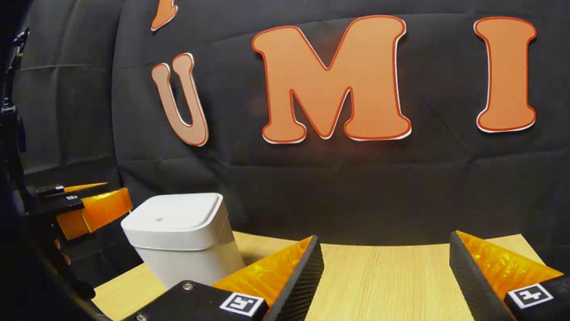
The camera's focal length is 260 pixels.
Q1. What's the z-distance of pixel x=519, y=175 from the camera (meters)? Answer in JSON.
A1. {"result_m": 0.412}

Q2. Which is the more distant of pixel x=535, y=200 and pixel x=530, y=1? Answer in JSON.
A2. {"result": "pixel x=535, y=200"}

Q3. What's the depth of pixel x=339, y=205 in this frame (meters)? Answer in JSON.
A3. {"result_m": 0.613}

